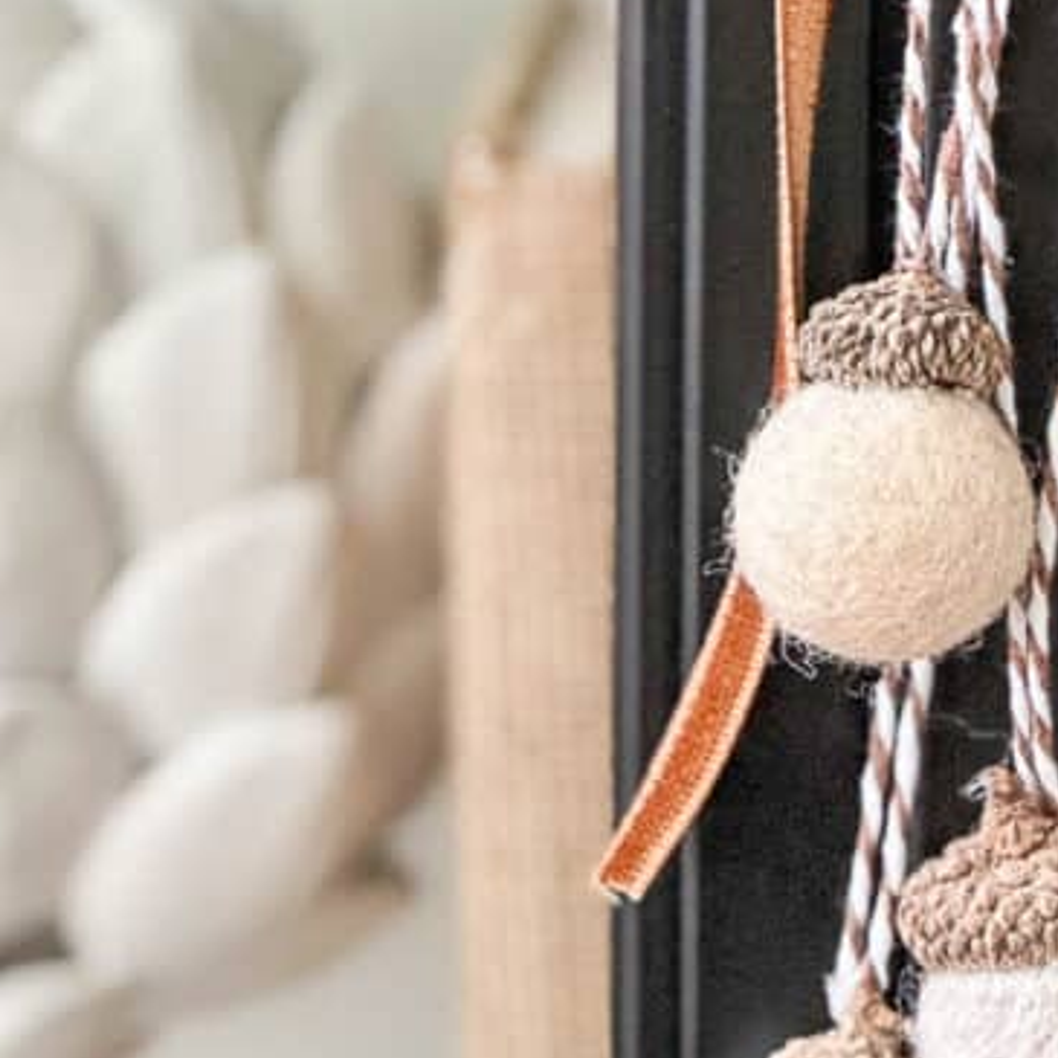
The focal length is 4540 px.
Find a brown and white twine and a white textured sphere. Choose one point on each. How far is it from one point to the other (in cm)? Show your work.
Brown and white twine: at (960, 160), depth: about 57.2 cm
White textured sphere: at (882, 520), depth: about 54.7 cm
Offset in the image plane: about 4.5 cm
Depth offset = 57.2 - 54.7 = 2.5 cm
Distance = sqrt(offset in the image plane^2 + depth offset^2) = sqrt(4.5^2 + 2.5^2) = 5.1 cm
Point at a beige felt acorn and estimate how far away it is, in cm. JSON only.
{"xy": [1047, 1018], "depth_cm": 55.3}
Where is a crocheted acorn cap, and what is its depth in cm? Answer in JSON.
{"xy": [1027, 894], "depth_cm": 55.9}
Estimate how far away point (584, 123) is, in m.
0.62
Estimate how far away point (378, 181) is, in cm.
63.0
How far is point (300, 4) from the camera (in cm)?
62.7
